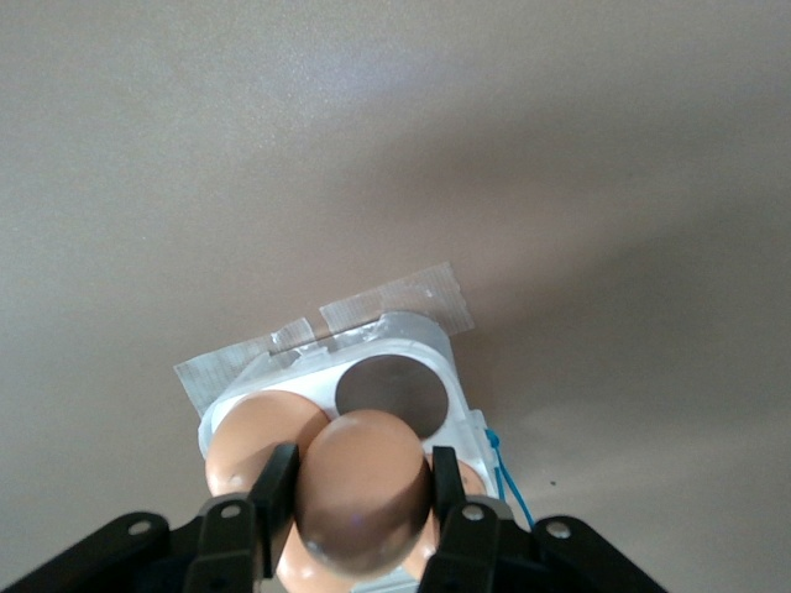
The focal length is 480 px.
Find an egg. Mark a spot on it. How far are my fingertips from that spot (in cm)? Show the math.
Where the fingertips would meet: at (366, 472), depth ≈ 16.4 cm
Egg: at (363, 481), depth ≈ 13.5 cm
Ahead = object depth - fingertip depth = 13.5 - 16.4 = -2.9 cm
Right of the fingertips ≈ 0.1 cm
Down from the fingertips ≈ -0.8 cm
Distance = √(ahead² + right² + down²) = √((-2.9)² + 0.1² + (-0.8)²) = 3.0 cm
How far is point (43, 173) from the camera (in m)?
0.187
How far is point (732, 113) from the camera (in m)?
0.165
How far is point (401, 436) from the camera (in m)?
0.149
